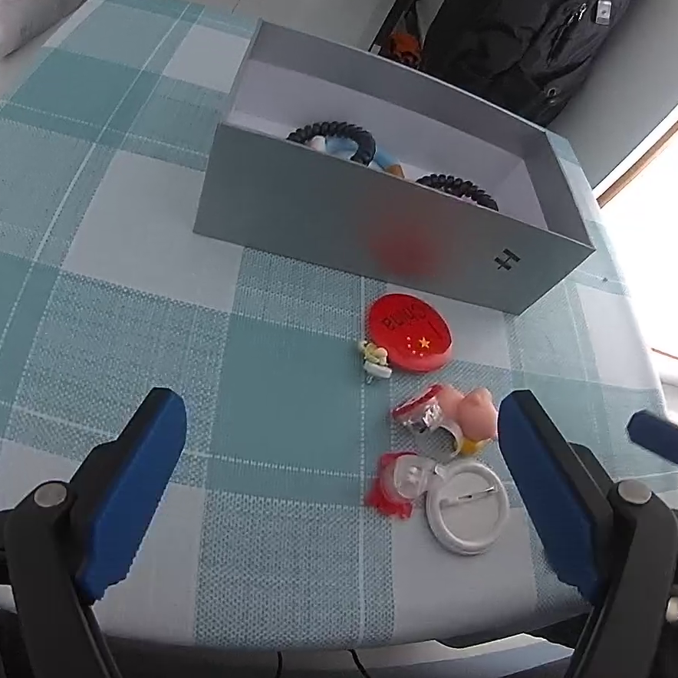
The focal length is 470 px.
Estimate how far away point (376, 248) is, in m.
0.21
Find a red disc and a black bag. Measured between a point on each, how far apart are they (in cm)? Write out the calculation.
Red disc: at (414, 336), depth ≈ 20.8 cm
Black bag: at (516, 34), depth ≈ 49.0 cm
Gap in the image plane ≈ 36.7 cm
Depth gap = 49.0 - 20.8 = 28.2 cm
Distance = √(gap in the image plane² + depth gap²) = √(36.7² + 28.2²) = 46.3 cm
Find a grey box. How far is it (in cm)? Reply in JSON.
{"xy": [273, 194], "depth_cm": 18.2}
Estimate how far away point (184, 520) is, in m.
0.14
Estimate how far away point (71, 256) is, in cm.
17.1
